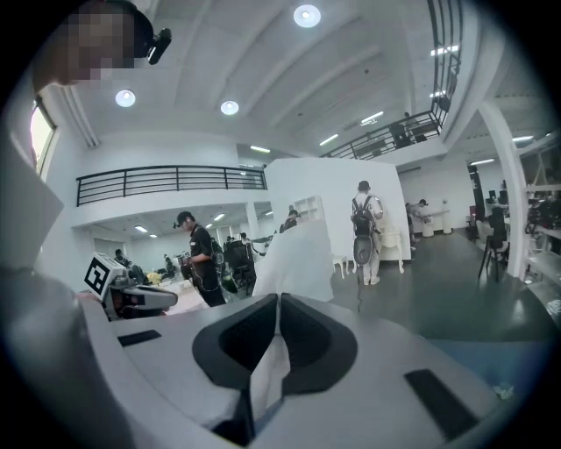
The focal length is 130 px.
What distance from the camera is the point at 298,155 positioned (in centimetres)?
630.4

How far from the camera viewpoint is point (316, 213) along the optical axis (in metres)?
3.307

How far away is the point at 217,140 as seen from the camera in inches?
151.91

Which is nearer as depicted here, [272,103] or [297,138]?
[272,103]

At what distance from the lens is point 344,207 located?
9.570 feet

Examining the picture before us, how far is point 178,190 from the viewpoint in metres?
2.968

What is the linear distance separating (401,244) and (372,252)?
0.935 m

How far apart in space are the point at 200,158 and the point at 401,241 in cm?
570.6

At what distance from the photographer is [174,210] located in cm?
290.6

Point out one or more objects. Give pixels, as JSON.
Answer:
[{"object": "tissue", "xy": [295, 259]}]

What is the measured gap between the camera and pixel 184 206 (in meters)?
2.932

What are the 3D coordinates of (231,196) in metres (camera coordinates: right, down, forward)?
(-1.475, -0.890, 3.813)

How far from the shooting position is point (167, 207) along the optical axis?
104.50 inches

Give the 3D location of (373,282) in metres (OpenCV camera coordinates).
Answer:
(1.596, 0.969, 1.882)

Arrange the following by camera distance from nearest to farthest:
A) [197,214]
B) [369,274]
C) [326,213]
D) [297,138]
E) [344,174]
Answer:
[369,274]
[344,174]
[326,213]
[197,214]
[297,138]

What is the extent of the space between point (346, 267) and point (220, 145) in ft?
17.208

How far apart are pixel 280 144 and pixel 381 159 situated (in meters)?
4.335

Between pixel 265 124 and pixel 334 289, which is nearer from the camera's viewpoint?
pixel 334 289
